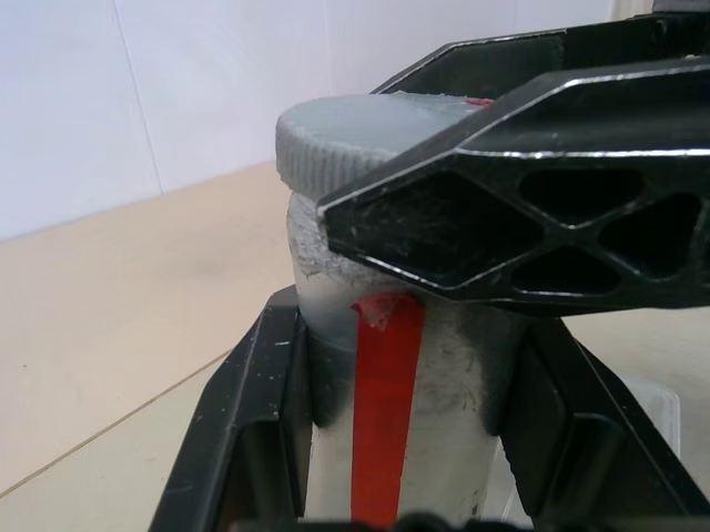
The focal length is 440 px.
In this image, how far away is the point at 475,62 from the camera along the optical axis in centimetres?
8.6

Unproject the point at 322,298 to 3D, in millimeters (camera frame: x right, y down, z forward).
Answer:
(-5, 5, 67)

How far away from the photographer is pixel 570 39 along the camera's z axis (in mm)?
86

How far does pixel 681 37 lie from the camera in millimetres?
84

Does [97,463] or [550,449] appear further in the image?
[97,463]

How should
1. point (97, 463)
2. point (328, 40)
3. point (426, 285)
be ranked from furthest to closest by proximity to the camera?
point (328, 40) > point (97, 463) > point (426, 285)

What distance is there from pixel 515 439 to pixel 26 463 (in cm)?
23.3

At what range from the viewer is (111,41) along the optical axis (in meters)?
0.52

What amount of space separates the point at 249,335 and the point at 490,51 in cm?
7.1

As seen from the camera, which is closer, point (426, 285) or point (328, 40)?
point (426, 285)

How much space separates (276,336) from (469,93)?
0.06 meters

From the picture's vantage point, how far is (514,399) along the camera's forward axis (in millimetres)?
76

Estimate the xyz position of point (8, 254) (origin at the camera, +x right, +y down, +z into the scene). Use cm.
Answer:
(-36.3, -1.4, 45.2)

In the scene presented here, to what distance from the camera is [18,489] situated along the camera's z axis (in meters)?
0.19

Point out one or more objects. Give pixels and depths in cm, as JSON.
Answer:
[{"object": "lid", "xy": [355, 140], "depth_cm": 5.9}, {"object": "jar", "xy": [389, 442], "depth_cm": 7.2}]

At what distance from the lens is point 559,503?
0.215 ft

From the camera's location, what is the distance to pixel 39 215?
496mm

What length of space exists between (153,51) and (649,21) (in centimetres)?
60.9
